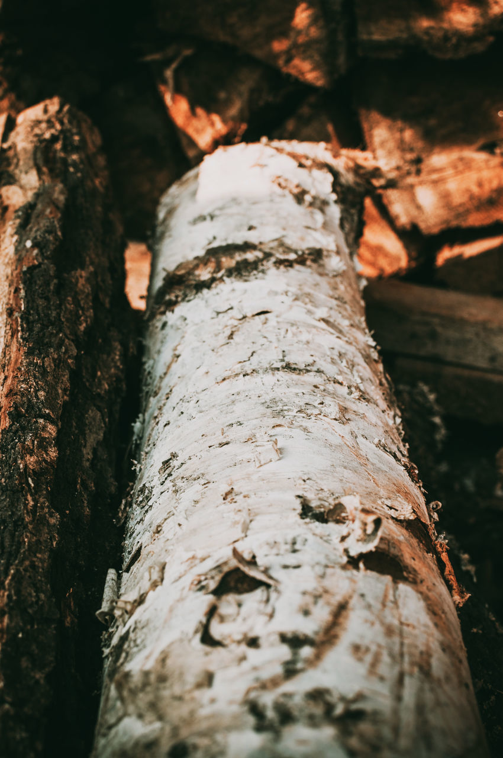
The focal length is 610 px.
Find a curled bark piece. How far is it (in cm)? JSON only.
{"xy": [108, 598], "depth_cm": 25.6}
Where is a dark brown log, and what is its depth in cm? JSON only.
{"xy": [221, 96], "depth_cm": 52.0}
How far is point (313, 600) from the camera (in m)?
0.216
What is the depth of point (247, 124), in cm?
52.5
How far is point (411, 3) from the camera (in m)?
0.452
